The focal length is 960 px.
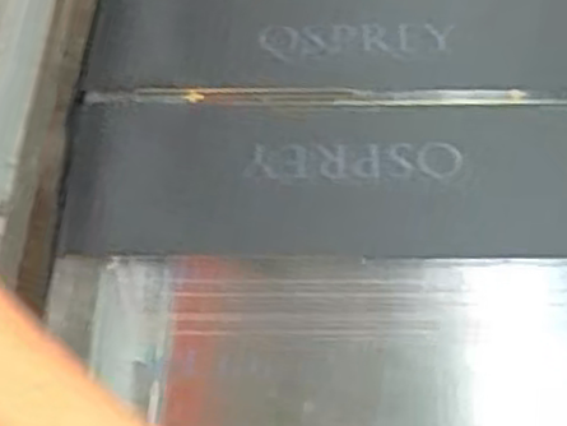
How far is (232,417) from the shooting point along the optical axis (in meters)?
0.572

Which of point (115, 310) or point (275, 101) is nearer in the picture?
point (115, 310)

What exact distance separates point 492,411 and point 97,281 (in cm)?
26.0

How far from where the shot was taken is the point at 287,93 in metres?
0.703

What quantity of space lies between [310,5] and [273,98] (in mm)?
105

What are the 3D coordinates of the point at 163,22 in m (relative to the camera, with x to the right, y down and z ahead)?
(-0.098, -0.156, 0.774)

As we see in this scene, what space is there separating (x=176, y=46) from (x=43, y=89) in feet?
0.358

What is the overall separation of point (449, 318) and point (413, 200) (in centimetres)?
10.7

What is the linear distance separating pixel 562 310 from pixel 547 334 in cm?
2.3

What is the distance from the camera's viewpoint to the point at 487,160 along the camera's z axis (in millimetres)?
670

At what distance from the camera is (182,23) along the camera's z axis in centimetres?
76.9

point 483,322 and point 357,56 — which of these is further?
point 357,56

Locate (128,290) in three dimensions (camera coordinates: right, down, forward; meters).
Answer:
(-0.100, 0.049, 0.621)

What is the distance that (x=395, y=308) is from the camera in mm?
602

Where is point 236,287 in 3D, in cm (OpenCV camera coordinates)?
(-3.0, 4.8, 62.0)

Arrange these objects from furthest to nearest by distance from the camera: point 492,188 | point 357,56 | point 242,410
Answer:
point 357,56
point 492,188
point 242,410

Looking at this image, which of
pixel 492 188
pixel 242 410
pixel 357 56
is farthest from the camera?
pixel 357 56

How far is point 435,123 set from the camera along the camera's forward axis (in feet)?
2.271

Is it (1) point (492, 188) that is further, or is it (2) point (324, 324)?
(1) point (492, 188)

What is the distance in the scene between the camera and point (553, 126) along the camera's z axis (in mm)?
686

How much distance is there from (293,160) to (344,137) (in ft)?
0.131

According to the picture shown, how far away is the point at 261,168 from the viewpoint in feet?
2.262

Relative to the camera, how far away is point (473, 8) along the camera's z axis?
0.746 m
